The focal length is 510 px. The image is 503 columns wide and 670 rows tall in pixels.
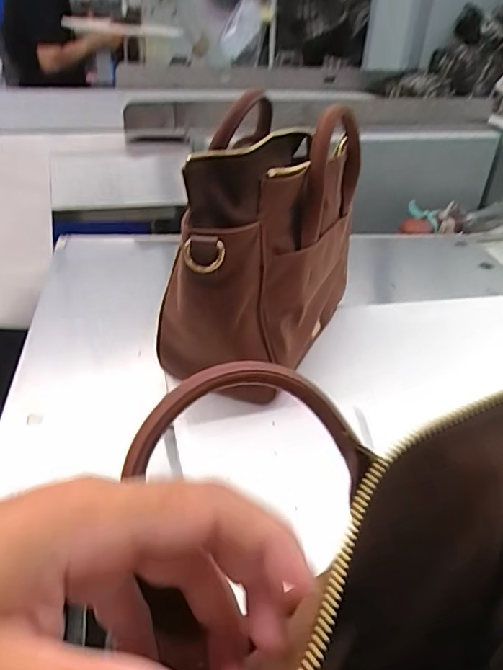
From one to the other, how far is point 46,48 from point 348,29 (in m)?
1.06

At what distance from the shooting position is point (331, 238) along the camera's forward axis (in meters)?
0.49

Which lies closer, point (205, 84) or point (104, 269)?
point (104, 269)

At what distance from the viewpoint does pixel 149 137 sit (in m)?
0.99

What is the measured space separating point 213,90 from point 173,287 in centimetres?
107.9

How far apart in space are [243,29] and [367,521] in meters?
2.30

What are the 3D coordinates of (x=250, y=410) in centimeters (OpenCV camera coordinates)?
(-0.1, 6.9, 46.6)

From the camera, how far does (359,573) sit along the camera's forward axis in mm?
212

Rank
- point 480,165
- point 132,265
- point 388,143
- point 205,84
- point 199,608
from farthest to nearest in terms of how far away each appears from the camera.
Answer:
1. point 205,84
2. point 480,165
3. point 388,143
4. point 132,265
5. point 199,608

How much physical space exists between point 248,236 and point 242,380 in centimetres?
18.5

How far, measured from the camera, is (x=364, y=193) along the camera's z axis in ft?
3.72

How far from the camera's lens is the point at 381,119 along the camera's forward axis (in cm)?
114.2

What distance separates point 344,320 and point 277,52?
1698 millimetres

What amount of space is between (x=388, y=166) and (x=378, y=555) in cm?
101.7

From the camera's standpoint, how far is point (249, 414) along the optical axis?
18.24 inches

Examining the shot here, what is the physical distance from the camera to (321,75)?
4.814 ft

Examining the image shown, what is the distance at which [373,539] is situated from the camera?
0.21 meters

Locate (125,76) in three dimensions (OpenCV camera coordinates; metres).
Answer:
(-0.327, -0.668, 1.318)

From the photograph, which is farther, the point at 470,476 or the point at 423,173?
the point at 423,173

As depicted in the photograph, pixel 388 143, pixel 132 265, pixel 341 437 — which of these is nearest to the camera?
pixel 341 437

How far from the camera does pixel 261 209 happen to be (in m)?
0.39

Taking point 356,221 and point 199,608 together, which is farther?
point 356,221

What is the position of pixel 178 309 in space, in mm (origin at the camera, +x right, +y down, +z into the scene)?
(-63, -22, 437)
